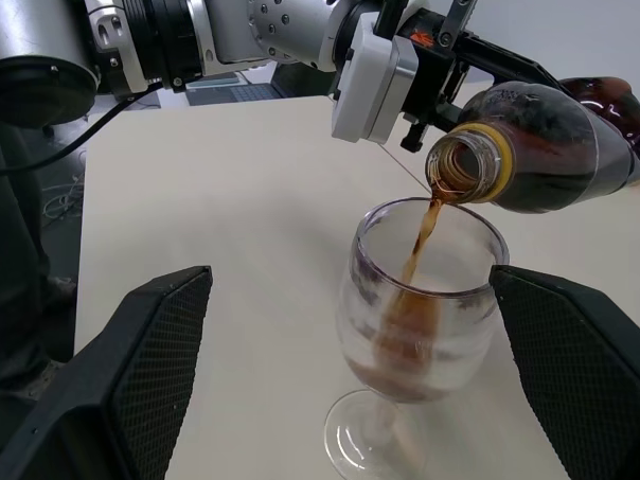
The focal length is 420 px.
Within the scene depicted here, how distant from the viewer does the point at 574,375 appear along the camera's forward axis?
0.072 meters

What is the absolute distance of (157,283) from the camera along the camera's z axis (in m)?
0.083

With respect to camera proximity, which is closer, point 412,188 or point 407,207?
point 407,207

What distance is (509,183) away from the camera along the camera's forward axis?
0.533 ft

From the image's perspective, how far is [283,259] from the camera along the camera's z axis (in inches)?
15.18

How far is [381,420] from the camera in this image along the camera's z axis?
271 mm

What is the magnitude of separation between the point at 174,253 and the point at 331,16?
244mm

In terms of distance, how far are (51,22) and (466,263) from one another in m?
0.257

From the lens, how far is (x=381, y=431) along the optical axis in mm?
265

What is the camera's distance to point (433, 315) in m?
0.153

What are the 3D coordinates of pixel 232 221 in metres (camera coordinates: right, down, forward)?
(-0.089, -0.018, 0.422)

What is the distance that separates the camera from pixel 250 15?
260 millimetres

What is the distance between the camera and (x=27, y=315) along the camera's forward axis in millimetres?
837

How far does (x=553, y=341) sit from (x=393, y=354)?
9.5 centimetres

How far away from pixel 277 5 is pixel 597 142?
0.618 feet

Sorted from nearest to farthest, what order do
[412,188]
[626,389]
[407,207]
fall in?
[626,389]
[407,207]
[412,188]

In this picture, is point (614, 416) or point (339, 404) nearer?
point (614, 416)

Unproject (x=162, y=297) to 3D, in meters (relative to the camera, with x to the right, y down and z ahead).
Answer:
(-0.029, 0.011, 0.076)

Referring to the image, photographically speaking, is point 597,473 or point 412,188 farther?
point 412,188

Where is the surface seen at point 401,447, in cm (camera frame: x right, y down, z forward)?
(5.0, 12.9, 25.8)

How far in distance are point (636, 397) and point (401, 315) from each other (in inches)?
3.83

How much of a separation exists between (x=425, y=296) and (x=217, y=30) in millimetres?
222

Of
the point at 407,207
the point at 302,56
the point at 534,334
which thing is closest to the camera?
the point at 534,334
